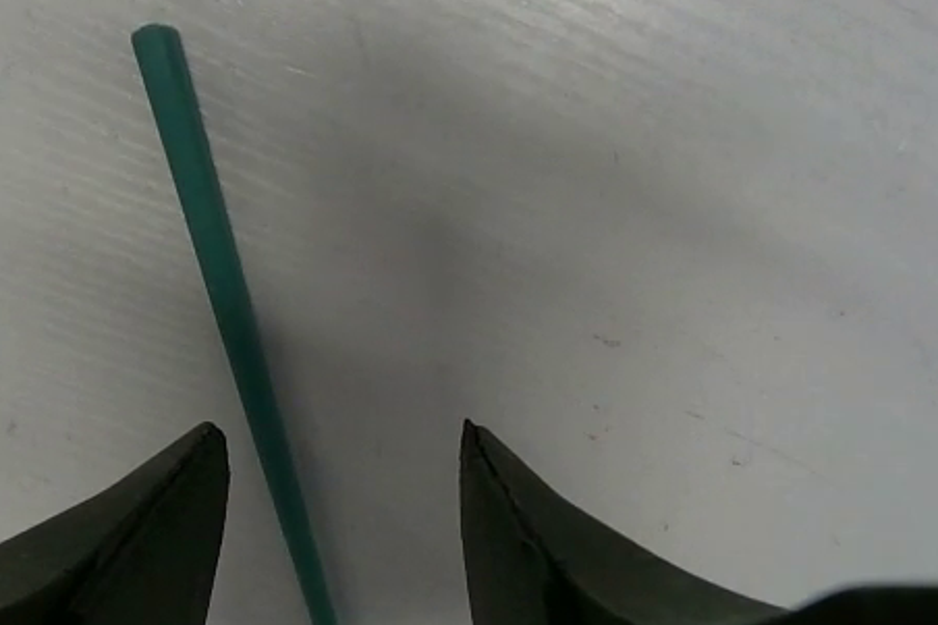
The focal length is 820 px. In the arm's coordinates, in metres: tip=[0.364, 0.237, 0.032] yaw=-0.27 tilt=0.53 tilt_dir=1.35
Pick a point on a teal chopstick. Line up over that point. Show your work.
Teal chopstick: pixel (160, 59)
Spot straight below the gripper: (348, 403)
Offset right in the image: about -0.032 m
Offset up in the image: about 0.066 m
Image right, in the arm's axes = (cos(yaw), sin(yaw)) = (cos(-0.27), sin(-0.27)) = (0.964, -0.267)
Image up, in the arm's axes = (-sin(yaw), cos(yaw)) = (0.267, 0.964)
Move = offset right * image right + offset up * image up = -0.032 * (0.964, -0.267) + 0.066 * (0.267, 0.964) = (-0.013, 0.072) m
Goal = tip + move = (0.364, 0.237) + (-0.013, 0.072) = (0.351, 0.309) m
Distance to move = sqrt((-0.013)^2 + 0.072^2) = 0.073 m
Lined up before moving (within 0.02 m)? 0.073 >= 0.02, so no
